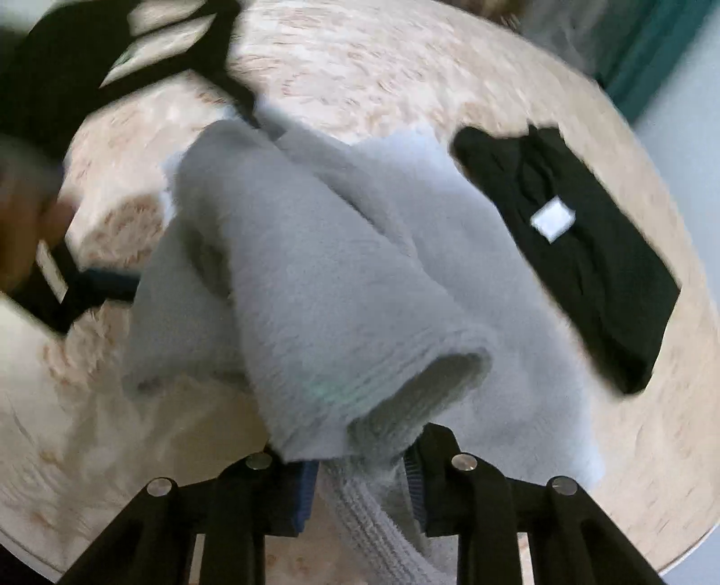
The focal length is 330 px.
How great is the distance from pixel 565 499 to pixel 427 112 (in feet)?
1.58

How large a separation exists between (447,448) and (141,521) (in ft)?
0.23

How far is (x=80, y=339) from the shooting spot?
0.555ft

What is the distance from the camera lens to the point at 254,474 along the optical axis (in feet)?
0.20

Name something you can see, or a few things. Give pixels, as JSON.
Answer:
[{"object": "folded black garment", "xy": [585, 270]}]

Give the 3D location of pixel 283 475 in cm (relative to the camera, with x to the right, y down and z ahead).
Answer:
(-1.8, 3.6, 6.6)

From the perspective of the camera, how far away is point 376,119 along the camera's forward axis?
36.9 centimetres

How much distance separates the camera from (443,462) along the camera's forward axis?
6.9 centimetres

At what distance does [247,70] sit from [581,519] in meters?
0.53

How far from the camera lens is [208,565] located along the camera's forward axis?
0.121 feet

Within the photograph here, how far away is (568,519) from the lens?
0.150ft

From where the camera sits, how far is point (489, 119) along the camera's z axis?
442 millimetres

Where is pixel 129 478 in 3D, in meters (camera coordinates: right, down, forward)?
(-0.148, 0.104, 0.150)

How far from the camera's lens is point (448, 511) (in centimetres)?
5.6

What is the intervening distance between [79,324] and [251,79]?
1.200 feet
